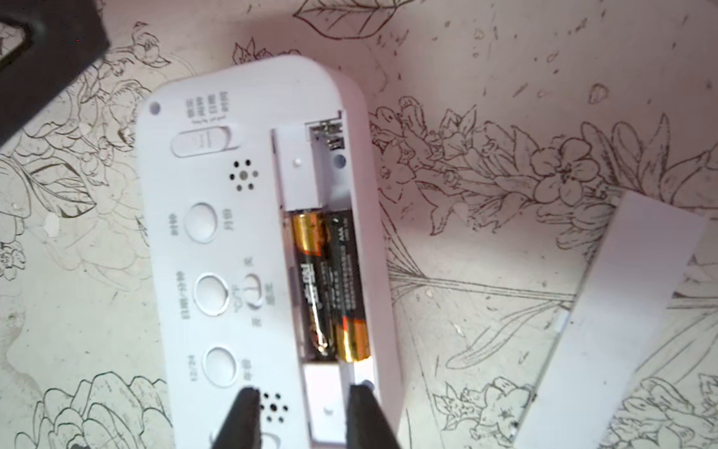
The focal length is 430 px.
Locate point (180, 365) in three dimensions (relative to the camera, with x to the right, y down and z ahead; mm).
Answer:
(-63, 45, 150)

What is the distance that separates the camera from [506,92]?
0.160 meters

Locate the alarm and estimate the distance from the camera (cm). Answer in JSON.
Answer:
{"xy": [270, 269], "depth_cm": 13.8}

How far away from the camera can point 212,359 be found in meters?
0.147

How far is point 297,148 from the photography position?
131 millimetres

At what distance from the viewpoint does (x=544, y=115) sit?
159mm

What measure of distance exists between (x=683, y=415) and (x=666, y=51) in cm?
11.2

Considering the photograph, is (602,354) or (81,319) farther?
(81,319)

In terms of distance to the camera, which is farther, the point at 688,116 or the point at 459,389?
the point at 459,389

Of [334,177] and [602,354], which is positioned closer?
[334,177]

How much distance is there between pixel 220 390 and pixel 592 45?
0.166 m

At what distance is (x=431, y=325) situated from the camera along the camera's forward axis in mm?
180

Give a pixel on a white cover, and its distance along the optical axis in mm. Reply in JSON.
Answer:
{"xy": [610, 336], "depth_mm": 165}

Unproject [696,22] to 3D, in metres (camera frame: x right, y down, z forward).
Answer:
(0.106, -0.061, 0.147)

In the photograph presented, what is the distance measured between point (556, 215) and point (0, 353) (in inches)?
11.27

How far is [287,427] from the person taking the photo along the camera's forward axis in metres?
0.146

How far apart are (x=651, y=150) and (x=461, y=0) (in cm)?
7.9

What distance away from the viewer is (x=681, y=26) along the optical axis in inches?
5.82

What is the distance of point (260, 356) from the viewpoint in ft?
0.472
